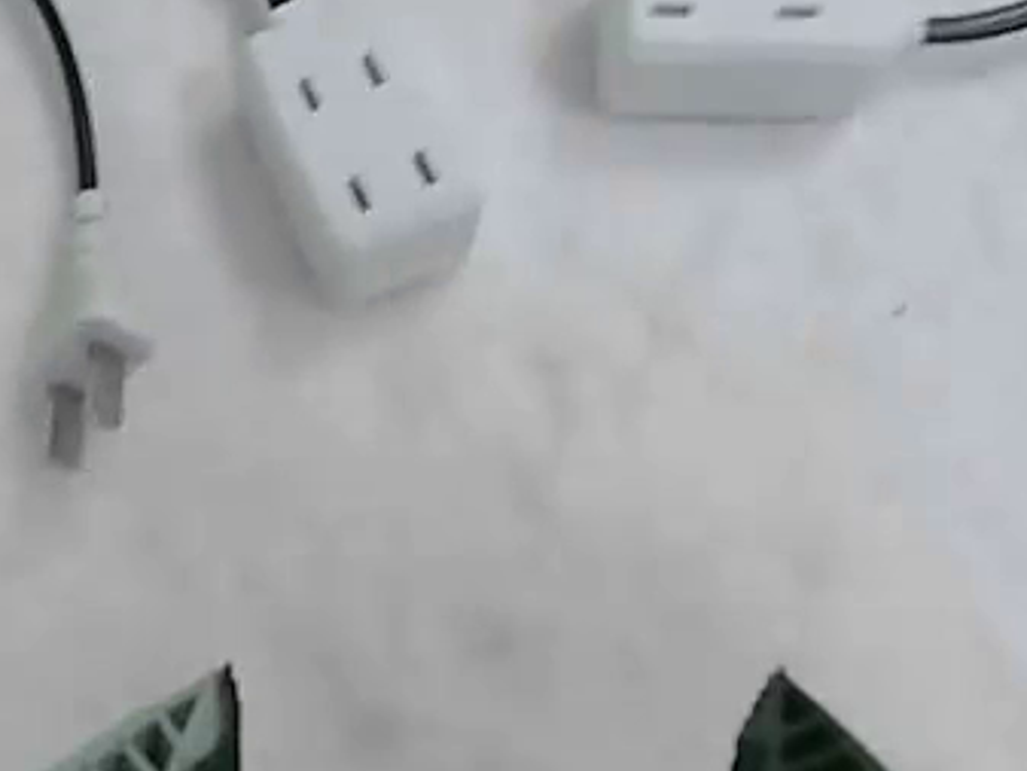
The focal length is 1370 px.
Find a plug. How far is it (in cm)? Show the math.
Pixel: (726, 22)
Endpoints: (598, 21), (921, 21)
Size in the image = 921 - 598 = 323 px
True size: about 5.5 cm
Depth = focal length * true size / size in the image = 1370 * 5.5 / 323 = 23.3 cm
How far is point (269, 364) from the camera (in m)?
0.242
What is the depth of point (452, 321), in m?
0.243
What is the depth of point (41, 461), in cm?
23.8
